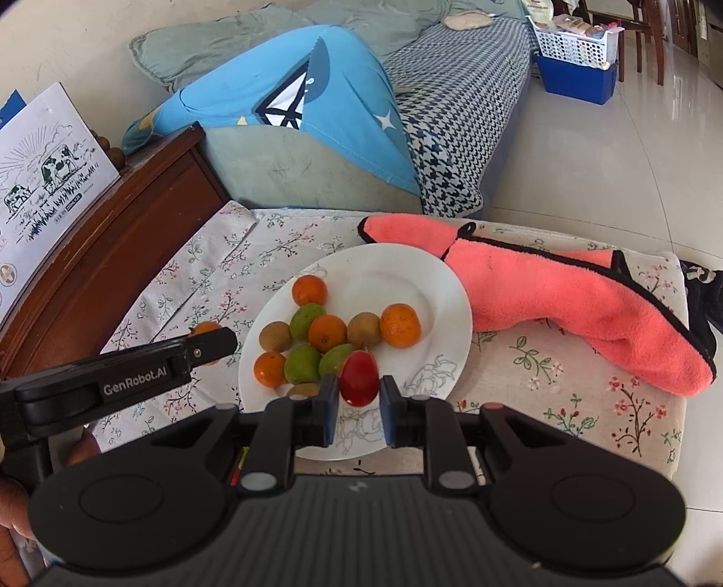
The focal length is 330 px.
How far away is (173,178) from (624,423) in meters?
0.591

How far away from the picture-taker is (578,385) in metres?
0.195

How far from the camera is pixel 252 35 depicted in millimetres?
665

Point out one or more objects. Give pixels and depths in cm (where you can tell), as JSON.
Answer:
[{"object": "small red fruit", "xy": [358, 378], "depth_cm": 13.4}, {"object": "pink plush cloth", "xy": [565, 294], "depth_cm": 19.5}, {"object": "blue cushion", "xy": [289, 100], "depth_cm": 32.3}, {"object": "plate", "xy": [407, 276], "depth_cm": 29.3}, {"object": "tangerine", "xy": [204, 328]}]

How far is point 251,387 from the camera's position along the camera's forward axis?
0.276 meters

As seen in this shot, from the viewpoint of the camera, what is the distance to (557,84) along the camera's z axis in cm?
112.3

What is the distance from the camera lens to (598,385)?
18.9 cm

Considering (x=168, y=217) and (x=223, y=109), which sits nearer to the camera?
(x=223, y=109)

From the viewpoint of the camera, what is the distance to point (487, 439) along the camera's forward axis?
0.078 m

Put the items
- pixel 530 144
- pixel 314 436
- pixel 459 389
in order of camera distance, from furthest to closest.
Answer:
1. pixel 530 144
2. pixel 459 389
3. pixel 314 436

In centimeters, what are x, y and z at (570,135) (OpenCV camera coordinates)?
(79.6, -62.9, 94.7)

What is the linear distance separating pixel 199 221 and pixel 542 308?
0.487 meters

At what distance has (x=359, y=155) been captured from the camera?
0.348m

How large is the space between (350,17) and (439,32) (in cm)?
44.7

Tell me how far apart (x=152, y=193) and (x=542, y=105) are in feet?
5.023

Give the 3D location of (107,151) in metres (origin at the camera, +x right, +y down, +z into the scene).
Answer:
(-0.465, -0.286, 0.452)

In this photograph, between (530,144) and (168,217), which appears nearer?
(168,217)

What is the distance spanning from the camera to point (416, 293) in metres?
0.279
